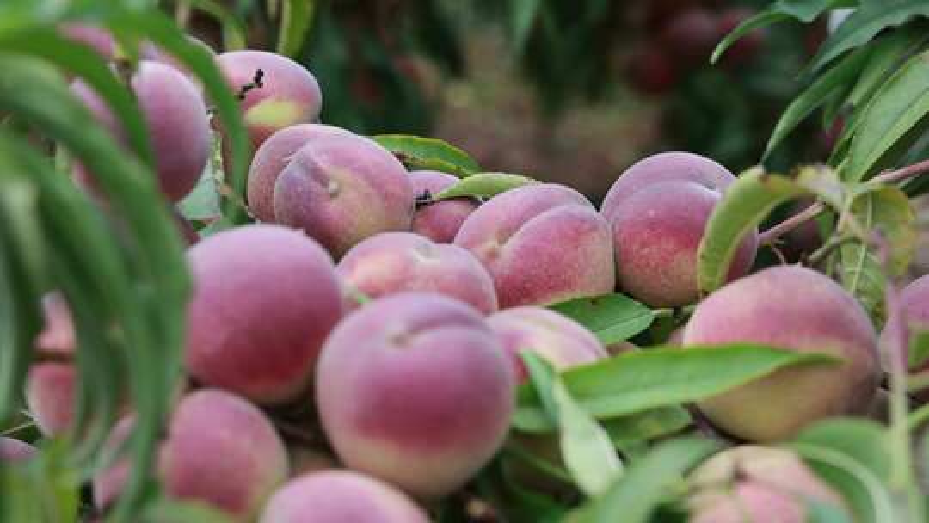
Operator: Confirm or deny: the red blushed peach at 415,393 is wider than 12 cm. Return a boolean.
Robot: False
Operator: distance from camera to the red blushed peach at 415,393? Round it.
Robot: Roughly 71 cm.
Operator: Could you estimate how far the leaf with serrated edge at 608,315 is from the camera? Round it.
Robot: Roughly 87 cm.
